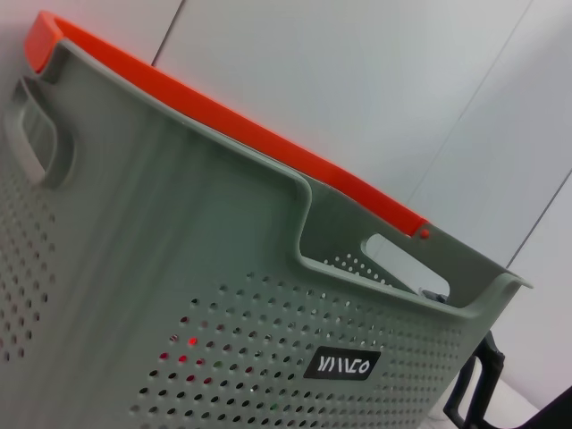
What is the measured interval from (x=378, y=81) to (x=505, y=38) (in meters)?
0.21

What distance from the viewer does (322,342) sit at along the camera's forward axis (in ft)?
1.01

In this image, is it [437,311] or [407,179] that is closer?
[437,311]

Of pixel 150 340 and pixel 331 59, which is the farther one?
pixel 331 59

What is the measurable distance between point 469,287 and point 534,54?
1.355 feet

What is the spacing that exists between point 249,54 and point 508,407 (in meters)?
0.65

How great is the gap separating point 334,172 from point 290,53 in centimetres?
13.8

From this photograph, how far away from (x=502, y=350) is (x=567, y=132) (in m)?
0.39

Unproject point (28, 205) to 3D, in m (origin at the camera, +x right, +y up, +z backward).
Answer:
(-0.131, 0.007, -0.284)

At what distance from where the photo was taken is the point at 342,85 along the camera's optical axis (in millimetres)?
567

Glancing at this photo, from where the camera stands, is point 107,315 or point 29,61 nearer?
point 107,315

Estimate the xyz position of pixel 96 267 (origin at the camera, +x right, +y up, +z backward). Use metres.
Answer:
(-0.080, -0.022, -0.239)

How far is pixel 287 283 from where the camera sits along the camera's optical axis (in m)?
0.27

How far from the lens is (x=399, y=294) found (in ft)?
1.02

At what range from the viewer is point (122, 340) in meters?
0.24

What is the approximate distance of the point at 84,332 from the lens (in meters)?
0.24

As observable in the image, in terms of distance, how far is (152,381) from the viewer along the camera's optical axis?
26.0 cm

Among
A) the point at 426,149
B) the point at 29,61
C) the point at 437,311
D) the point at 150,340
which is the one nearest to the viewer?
the point at 150,340

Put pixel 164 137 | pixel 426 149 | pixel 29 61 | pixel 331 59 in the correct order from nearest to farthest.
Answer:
pixel 164 137
pixel 29 61
pixel 331 59
pixel 426 149

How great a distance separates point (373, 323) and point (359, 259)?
242mm

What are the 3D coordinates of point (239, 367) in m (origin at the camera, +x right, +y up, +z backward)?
(-0.021, -0.078, -0.284)

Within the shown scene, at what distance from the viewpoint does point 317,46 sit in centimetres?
52.9

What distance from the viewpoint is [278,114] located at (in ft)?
1.77
